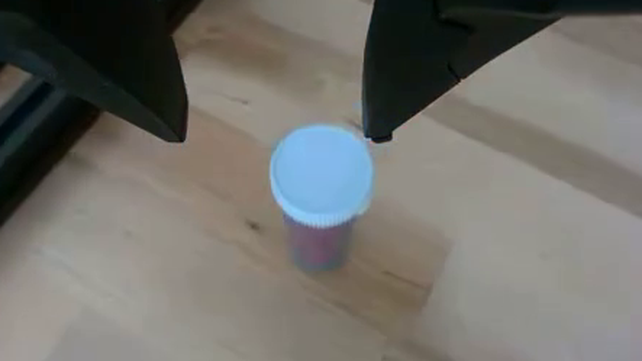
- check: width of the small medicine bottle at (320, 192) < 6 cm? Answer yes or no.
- yes
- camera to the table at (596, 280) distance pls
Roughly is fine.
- Approximately 17 cm.
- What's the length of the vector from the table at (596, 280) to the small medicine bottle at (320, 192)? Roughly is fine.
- About 12 cm.
